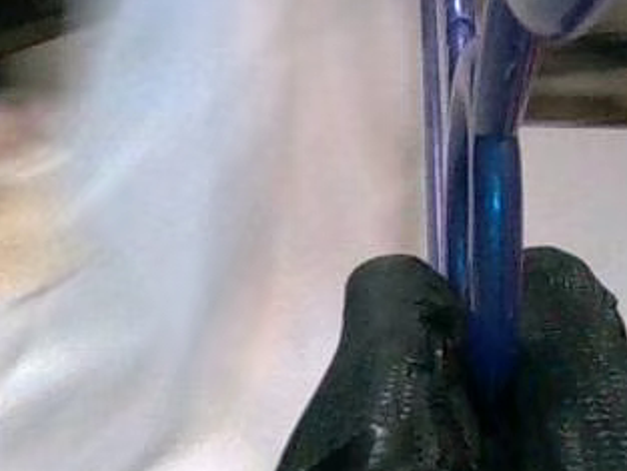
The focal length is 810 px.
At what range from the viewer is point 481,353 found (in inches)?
2.90

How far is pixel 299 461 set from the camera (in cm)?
6.4

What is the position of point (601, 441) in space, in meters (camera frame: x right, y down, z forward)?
(0.022, 0.016, 0.060)

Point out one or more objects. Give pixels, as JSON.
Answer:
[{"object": "blue hanger", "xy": [465, 111]}]

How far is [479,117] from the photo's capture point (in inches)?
2.87

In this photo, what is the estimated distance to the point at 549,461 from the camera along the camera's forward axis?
61 millimetres

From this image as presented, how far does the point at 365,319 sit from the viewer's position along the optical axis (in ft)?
0.244

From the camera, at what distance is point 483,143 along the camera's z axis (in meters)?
0.074

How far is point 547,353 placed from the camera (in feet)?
0.229

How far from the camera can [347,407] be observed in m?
0.065
